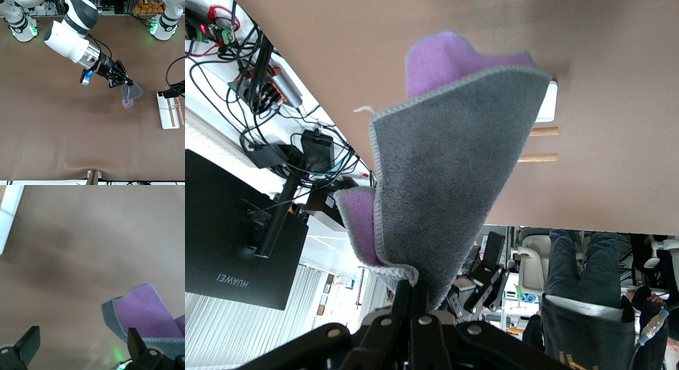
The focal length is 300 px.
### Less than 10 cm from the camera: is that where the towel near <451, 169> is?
No.

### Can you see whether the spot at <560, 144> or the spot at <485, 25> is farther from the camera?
spot at <560, 144>

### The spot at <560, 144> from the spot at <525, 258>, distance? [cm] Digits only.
150.4

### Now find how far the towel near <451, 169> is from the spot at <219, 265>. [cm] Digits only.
87.1

